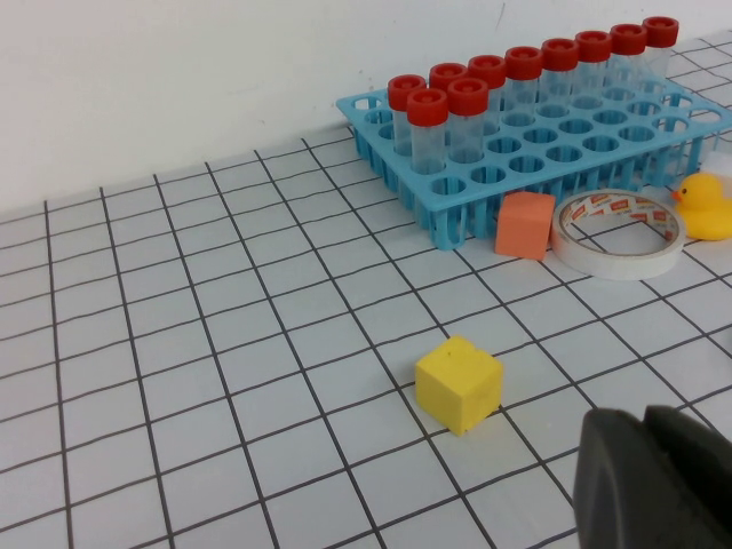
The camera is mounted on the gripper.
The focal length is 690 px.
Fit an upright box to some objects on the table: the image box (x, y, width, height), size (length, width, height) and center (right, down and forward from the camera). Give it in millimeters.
yellow cube: [415, 336, 88, 100]; [36, 36, 35]; [52, 65, 391] mm

